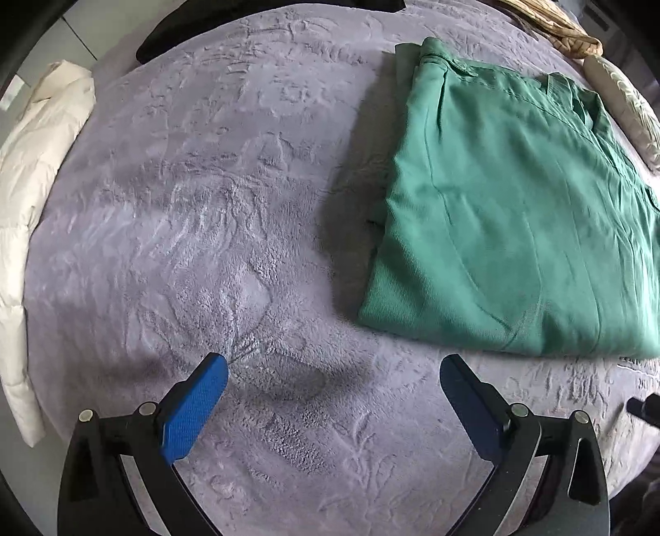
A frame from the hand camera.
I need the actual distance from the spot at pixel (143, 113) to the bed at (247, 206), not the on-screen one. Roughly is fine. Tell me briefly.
Looks like 226 mm.
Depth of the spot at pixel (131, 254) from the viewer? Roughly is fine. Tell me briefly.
Around 186 mm.
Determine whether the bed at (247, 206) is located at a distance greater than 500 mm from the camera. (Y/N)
N
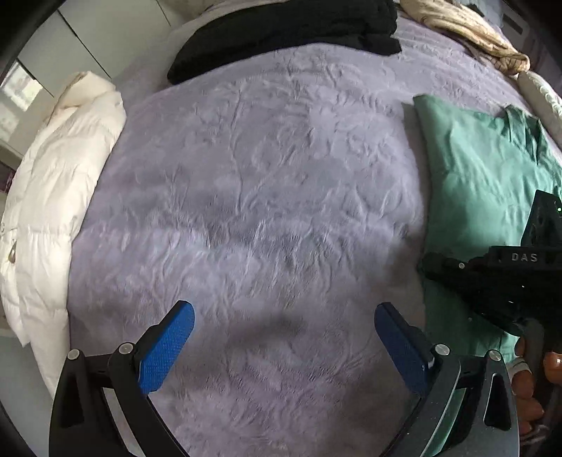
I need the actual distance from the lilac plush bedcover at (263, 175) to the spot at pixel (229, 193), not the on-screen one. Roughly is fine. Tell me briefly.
Looks like 35 mm.
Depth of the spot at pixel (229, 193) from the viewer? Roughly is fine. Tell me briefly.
Around 188 mm.
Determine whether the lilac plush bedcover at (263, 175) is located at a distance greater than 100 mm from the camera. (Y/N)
Y
